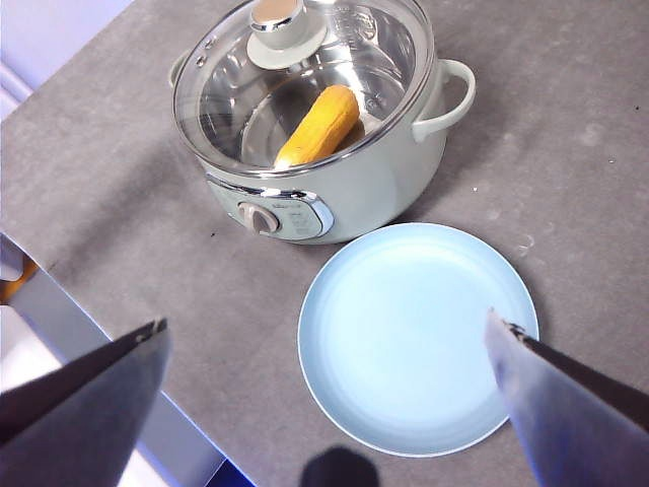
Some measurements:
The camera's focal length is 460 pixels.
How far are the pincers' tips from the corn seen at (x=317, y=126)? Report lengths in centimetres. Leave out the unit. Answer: 33.5
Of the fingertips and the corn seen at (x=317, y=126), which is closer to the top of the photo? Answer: the corn seen at (x=317, y=126)
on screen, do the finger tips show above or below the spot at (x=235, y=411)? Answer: above
